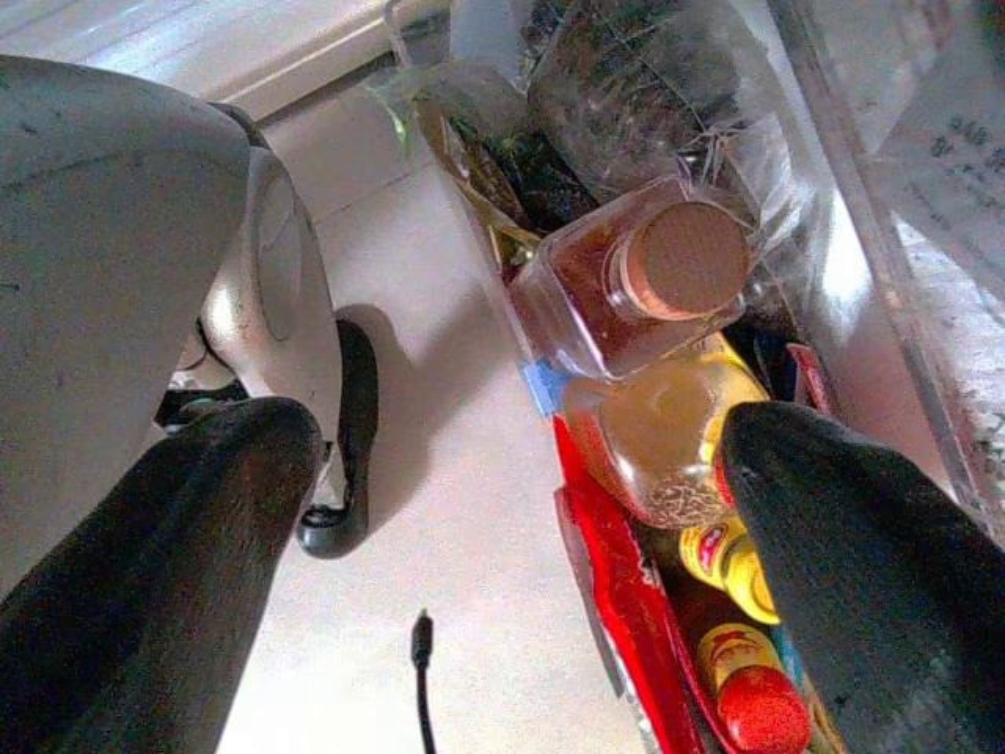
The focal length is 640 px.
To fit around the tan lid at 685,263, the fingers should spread 3.7 centimetres.
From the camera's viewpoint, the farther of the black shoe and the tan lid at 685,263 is the black shoe.
